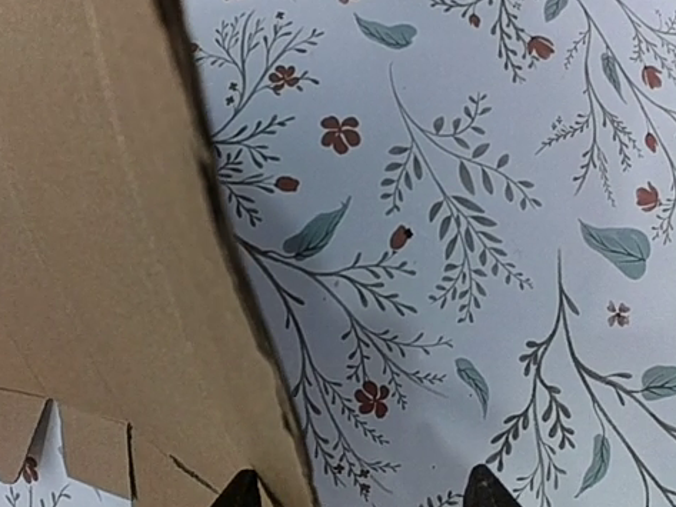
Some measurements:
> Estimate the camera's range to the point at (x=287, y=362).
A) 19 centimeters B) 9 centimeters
A
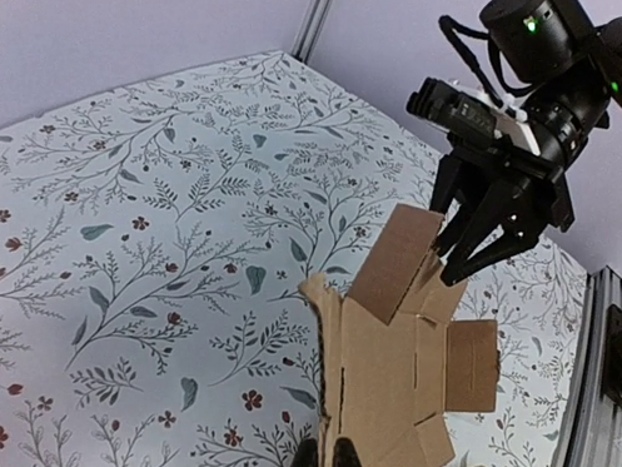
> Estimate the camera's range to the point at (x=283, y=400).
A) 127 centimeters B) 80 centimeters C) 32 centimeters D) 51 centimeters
C
